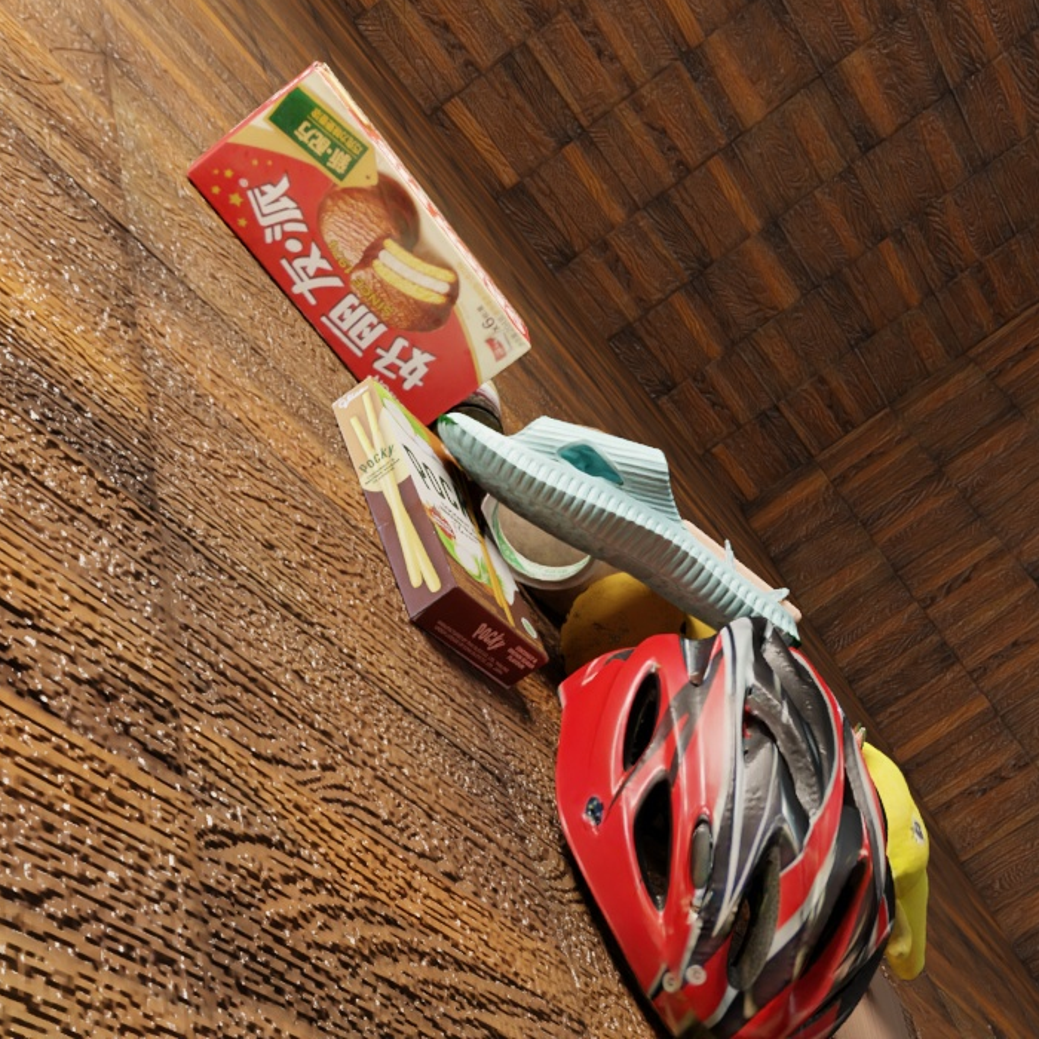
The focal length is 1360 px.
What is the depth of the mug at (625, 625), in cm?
97.6
